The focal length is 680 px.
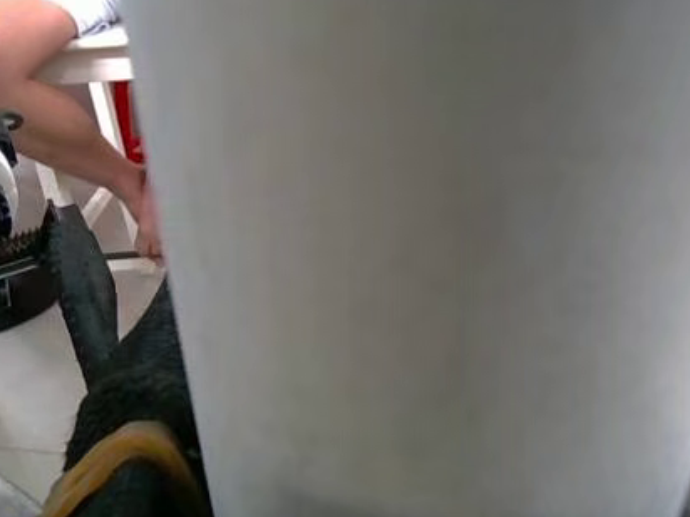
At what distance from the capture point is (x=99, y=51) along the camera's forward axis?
917mm

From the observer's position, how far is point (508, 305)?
0.168 feet

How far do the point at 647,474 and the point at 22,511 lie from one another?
39.6 centimetres

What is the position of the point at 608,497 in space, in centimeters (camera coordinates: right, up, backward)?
(2.4, -2.1, -6.3)

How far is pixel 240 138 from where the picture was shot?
0.048m

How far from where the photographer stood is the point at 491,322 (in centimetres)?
5.2

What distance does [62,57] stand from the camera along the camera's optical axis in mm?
914

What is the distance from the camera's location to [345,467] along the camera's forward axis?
6.1cm

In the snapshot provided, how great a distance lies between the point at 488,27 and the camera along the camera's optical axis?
41mm

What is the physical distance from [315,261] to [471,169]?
14mm

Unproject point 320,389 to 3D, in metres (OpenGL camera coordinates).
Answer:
(-0.002, -0.011, -0.057)

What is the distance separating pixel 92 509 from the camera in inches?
2.76

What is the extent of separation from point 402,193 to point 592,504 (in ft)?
0.118

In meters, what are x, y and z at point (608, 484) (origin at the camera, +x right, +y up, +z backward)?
(0.023, -0.020, -0.062)

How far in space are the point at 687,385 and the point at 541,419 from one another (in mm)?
14

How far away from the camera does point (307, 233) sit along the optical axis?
0.050m
